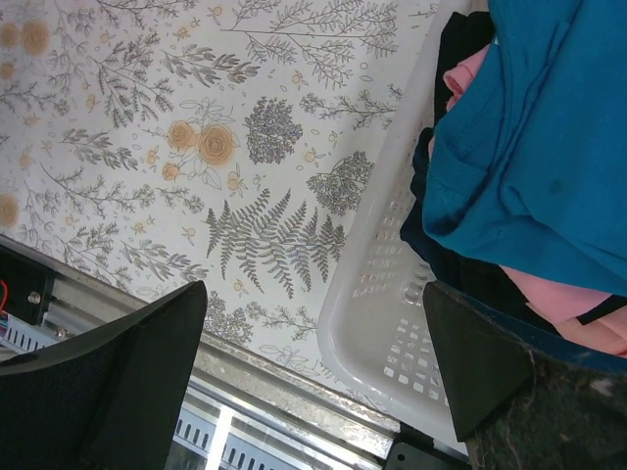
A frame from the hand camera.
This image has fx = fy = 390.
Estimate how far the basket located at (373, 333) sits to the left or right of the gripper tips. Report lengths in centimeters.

4.1 centimeters to the right.

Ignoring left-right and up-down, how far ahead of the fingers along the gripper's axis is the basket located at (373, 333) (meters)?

0.044 meters.

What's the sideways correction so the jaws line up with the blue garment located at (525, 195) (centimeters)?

10.3 centimeters to the right.

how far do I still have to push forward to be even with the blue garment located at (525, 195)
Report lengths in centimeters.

5.5 centimeters.

